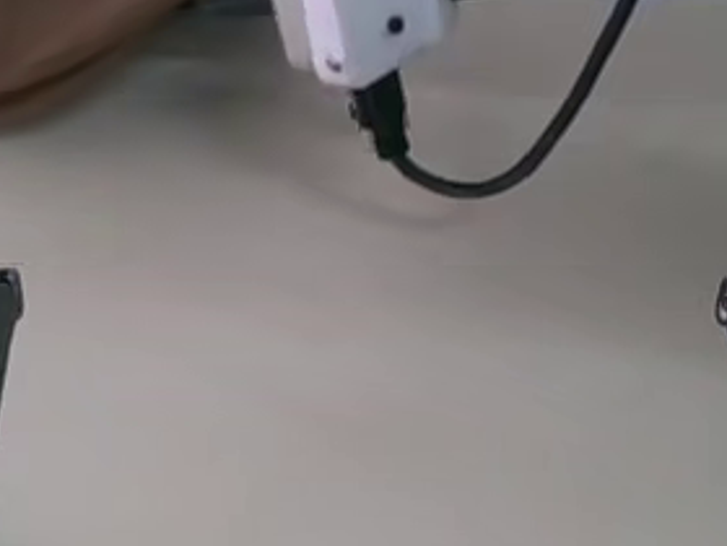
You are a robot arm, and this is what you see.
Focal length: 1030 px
**Question:** Okay, how far behind the point at (479, 529) does the point at (414, 128) sit?
A: 0.10m
B: 0.14m
C: 0.06m
D: 0.04m
**Answer:** A

**Question:** What's the camera depth reading for the point at (357, 518)?
A: 0.07m
B: 0.31m
C: 0.65m
D: 0.14m
**Answer:** B

**Question:** Does the point at (89, 19) sit beyond the 0.89m mark from the camera?
A: Yes
B: No
**Answer:** B

**Question:** For this image, determine the depth of the point at (79, 139).
A: 0.87m
B: 0.40m
**Answer:** B

**Question:** What's the camera depth reading for the point at (9, 139)?
A: 0.39m
B: 0.27m
**Answer:** A

**Question:** Distance from the point at (357, 518) to the point at (9, 139)?
A: 0.20m
B: 0.10m
C: 0.14m
D: 0.07m
**Answer:** A

**Question:** What's the camera's distance to the point at (476, 315)?
A: 0.36m
B: 0.17m
C: 0.08m
D: 0.04m
**Answer:** A

